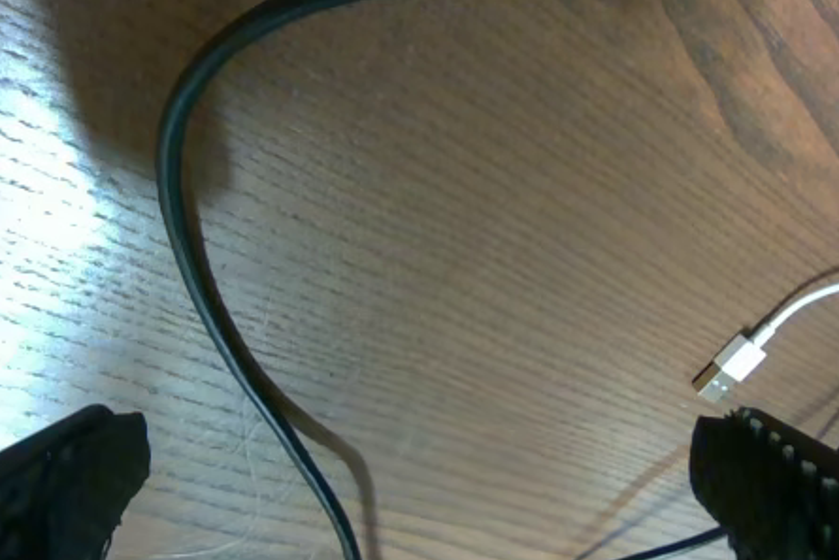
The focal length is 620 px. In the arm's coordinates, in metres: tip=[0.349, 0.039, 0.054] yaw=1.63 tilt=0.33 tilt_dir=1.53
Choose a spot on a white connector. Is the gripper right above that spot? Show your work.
White connector: at (741, 357)
Where the gripper would land: (336, 246)
Error right in the image ≈ 0.143 m
Error up in the image ≈ -0.069 m
Image right, in the arm's axes = (cos(yaw), sin(yaw)) = (cos(1.63), sin(1.63)) = (-0.059, 0.998)
Image up, in the arm's axes = (-sin(yaw), cos(yaw)) = (-0.998, -0.059)
Move = error right × image right + error up × image up = 0.143 × (-0.059, 0.998) + (-0.069) × (-0.998, -0.059) = (0.060, 0.147) m
Goal = tip + move = (0.349, 0.039) + (0.060, 0.147) = (0.409, 0.186) m
Length of the move = √(0.060² + 0.147²) = 0.159 m
Lined up (within 0.02 m)? 0.159 ≥ 0.02, so no
